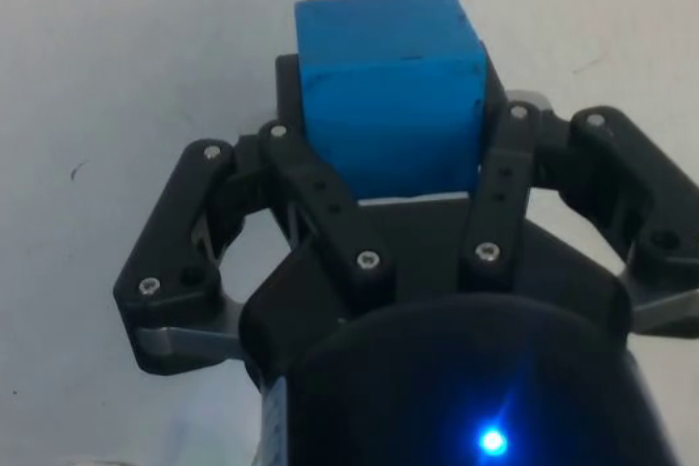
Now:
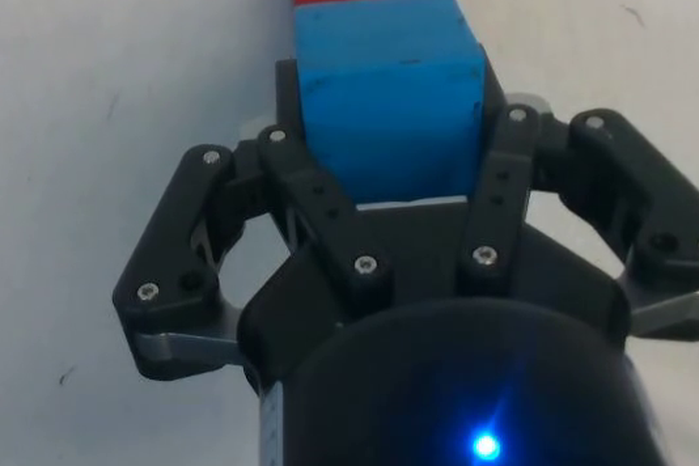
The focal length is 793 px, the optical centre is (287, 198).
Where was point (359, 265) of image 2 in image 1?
moved
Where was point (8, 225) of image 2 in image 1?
[25, 7]
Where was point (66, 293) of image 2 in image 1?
[77, 83]
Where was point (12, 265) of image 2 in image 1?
[28, 49]
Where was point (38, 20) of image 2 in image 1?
out of view
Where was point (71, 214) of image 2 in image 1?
out of view
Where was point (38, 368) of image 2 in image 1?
[51, 162]
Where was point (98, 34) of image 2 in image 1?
out of view
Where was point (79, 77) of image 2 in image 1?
out of view
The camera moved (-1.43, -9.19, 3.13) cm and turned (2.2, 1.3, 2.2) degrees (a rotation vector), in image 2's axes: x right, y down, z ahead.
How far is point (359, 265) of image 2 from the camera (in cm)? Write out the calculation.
Same point in image 1: it moved, so can't triangulate
Depth ~ 13.9 cm
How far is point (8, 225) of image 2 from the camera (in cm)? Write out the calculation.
Same point in image 1: (25, 7)
Lens distortion: small
With the camera's turn undone = (25, 7) rotated by (-2.2, -1.3, -2.2) degrees = (1, 48)
Shift in y = 48 - 225 = -177 px
Pixels from centre = 48 - 198 = -150 px
Depth = (focal length * move down - pixels from centre * move ahead) / shift = (793 * (-9.19) - (-150) * 3.13) / (-177) = (-7287.67 - (-469.5)) / (-177) = -6818.17 / (-177) = 38.5 cm
